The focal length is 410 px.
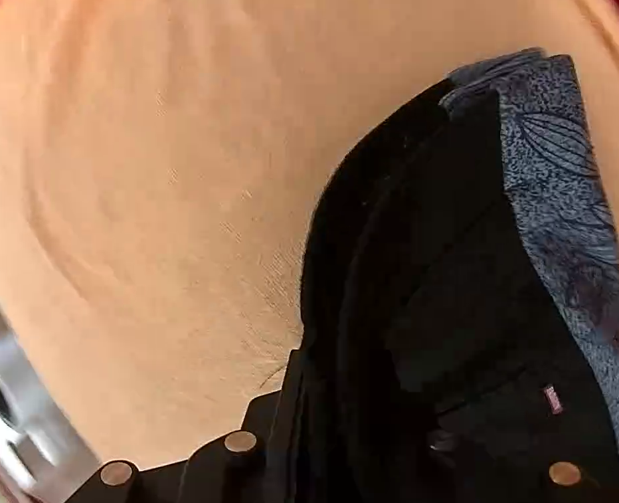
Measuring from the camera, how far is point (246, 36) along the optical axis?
6.53 inches

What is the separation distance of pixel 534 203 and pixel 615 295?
63 mm

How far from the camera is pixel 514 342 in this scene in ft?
0.534

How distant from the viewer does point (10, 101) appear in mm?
206

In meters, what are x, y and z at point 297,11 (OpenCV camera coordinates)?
(-0.007, -0.106, 0.158)

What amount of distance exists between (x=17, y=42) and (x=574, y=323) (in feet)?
1.185

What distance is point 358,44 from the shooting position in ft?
0.514

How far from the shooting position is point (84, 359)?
0.245 metres

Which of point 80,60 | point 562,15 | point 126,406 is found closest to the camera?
point 562,15

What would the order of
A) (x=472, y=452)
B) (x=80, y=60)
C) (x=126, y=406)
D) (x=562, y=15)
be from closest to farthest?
(x=472, y=452), (x=562, y=15), (x=80, y=60), (x=126, y=406)

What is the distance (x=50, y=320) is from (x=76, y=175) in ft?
0.372

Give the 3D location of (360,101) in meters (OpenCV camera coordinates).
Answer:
(0.021, -0.063, 0.163)

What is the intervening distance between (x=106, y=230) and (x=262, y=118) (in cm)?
10.8

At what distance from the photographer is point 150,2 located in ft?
0.559

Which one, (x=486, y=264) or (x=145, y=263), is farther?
(x=145, y=263)

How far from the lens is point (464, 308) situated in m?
0.164

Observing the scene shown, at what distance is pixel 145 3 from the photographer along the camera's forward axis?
0.171m

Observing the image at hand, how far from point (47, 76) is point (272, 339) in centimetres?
20.5

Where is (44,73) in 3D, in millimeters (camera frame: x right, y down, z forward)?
(-163, -108, 193)

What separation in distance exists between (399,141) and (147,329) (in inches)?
6.63

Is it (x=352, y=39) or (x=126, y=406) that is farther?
(x=126, y=406)

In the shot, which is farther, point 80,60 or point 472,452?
point 80,60

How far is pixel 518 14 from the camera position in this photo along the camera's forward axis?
0.442ft
